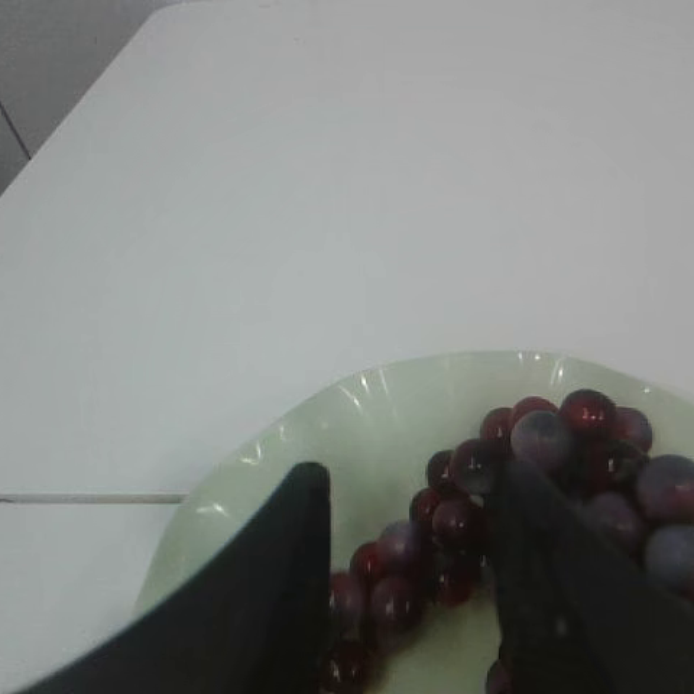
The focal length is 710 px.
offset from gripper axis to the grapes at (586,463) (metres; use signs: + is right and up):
(+0.054, -0.042)
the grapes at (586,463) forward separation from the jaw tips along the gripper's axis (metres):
0.089
